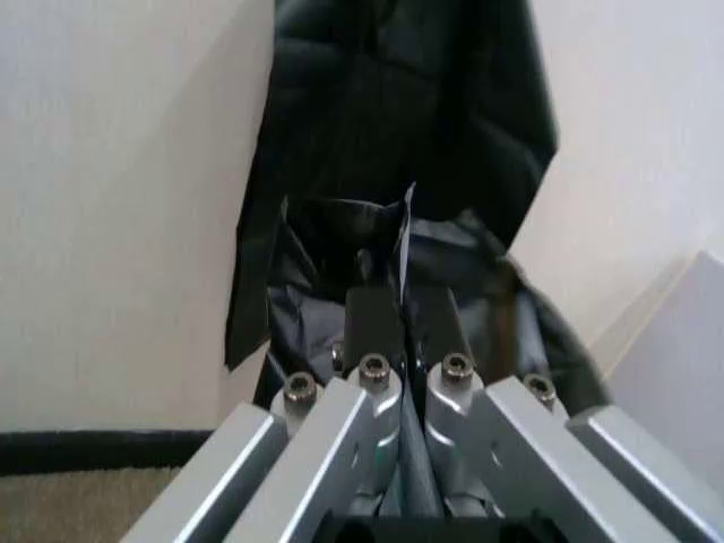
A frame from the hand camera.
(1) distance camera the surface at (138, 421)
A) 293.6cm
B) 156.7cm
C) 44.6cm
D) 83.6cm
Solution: C
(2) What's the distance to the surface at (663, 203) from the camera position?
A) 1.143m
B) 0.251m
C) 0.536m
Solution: C
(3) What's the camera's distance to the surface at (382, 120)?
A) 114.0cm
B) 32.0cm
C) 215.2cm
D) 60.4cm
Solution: B
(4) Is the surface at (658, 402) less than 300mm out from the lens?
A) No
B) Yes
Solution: A
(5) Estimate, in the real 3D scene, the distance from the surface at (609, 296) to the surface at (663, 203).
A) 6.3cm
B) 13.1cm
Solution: B
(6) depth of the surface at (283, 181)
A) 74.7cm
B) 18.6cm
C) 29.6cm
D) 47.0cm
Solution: C
